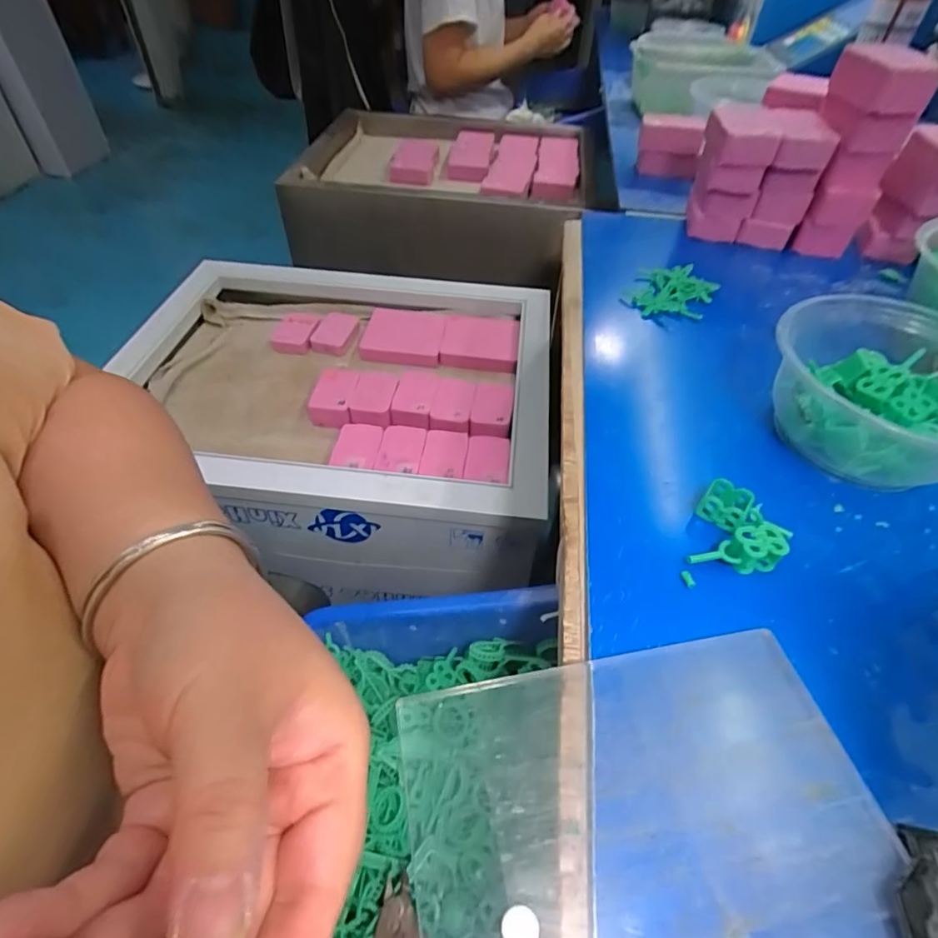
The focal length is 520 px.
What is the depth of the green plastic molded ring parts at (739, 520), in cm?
27.0
